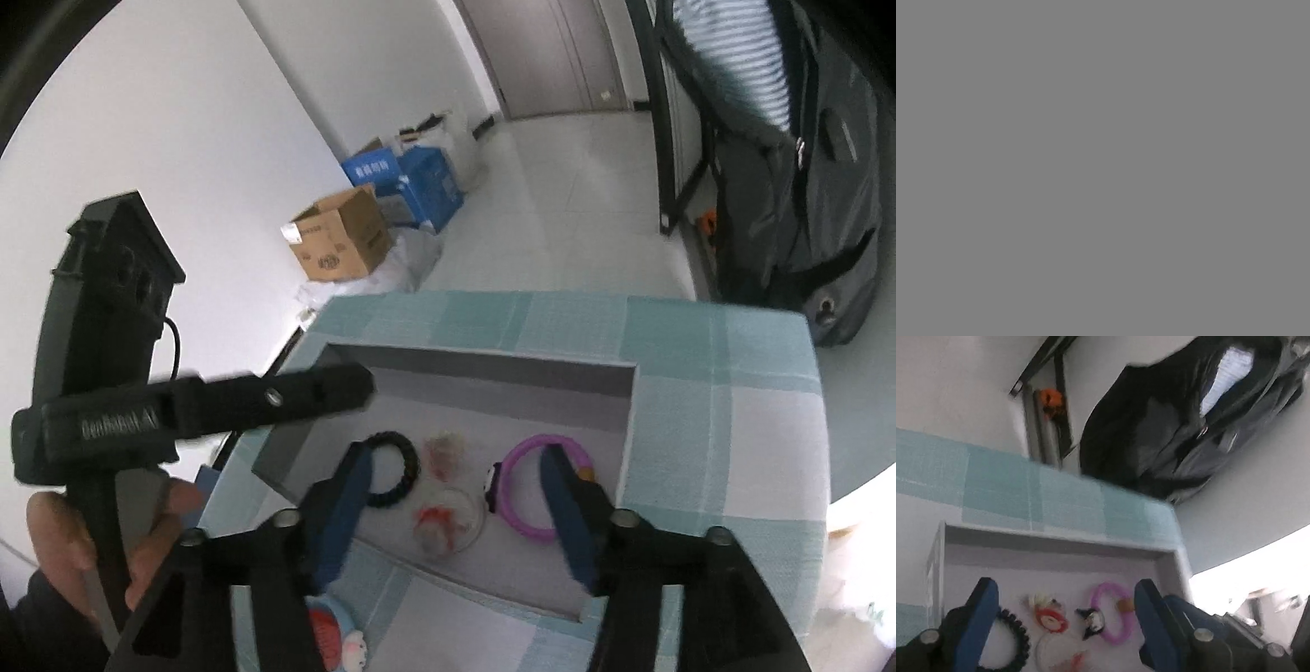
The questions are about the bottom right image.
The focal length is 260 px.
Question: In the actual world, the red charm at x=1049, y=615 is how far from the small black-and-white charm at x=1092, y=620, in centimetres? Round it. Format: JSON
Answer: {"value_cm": 3}

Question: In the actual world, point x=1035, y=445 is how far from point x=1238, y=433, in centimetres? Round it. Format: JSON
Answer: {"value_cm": 66}

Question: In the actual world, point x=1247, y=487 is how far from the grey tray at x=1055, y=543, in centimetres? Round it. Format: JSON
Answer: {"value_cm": 39}

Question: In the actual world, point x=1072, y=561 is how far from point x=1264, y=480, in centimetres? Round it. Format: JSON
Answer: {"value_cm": 37}

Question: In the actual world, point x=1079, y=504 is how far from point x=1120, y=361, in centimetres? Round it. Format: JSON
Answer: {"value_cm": 78}

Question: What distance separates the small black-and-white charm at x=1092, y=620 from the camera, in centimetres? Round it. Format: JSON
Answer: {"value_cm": 18}

